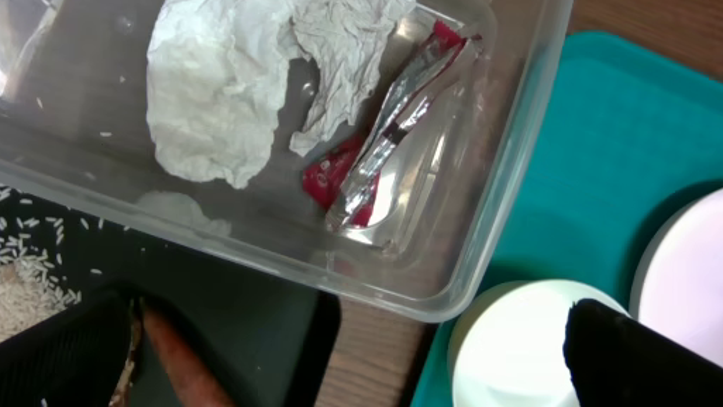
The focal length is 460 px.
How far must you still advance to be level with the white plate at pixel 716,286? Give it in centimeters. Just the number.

18.2

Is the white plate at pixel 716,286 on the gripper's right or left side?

right

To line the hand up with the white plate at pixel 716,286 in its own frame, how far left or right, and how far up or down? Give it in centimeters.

26.6 to the right; 15.7 down

